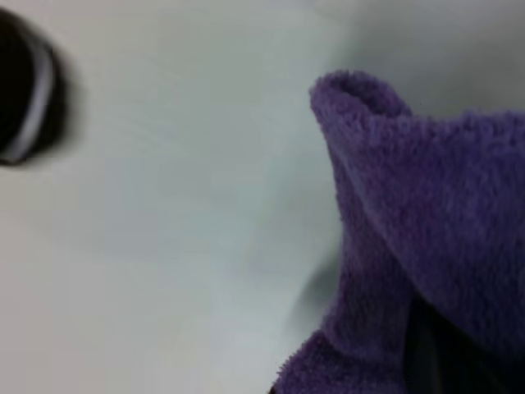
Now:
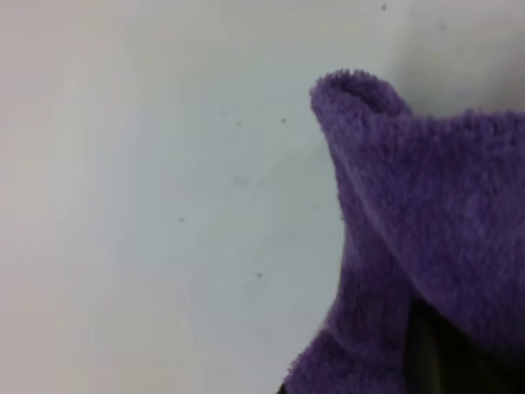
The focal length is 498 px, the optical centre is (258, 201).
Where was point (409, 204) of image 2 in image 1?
moved
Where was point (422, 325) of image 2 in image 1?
on the gripper
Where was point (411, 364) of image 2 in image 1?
on the gripper
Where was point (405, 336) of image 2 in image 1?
on the gripper
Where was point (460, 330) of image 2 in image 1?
on the gripper
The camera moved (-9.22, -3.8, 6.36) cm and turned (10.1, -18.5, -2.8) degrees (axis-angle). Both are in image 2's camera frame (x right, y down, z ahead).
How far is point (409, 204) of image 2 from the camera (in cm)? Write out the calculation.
Same point in image 1: it moved, so can't triangulate
Depth by eye ≈ 11.0 cm
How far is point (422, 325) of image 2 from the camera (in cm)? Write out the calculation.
Same point in image 1: it moves with the camera, so can't triangulate
Depth by eye ≈ 11.2 cm
